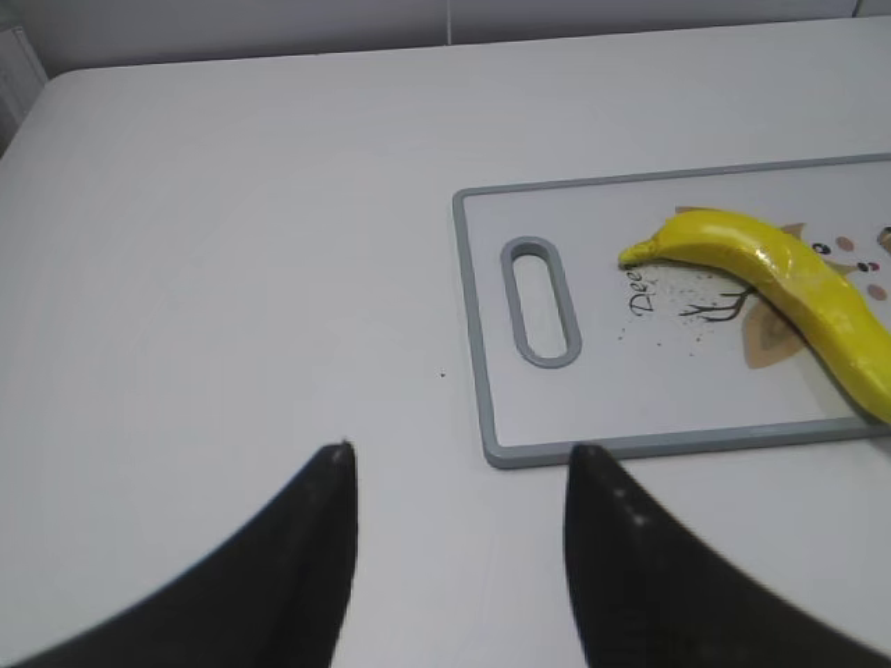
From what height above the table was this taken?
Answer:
33.8 cm
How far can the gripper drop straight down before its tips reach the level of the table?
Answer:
22.5 cm
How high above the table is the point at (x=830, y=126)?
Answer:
0.0 cm
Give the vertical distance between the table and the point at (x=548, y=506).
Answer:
0.0 cm
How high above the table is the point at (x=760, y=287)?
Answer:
1.7 cm
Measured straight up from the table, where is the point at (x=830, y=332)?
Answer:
2.6 cm
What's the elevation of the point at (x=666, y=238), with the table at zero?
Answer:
2.7 cm
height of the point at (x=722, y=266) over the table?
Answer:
1.5 cm
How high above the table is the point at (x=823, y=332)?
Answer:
2.4 cm
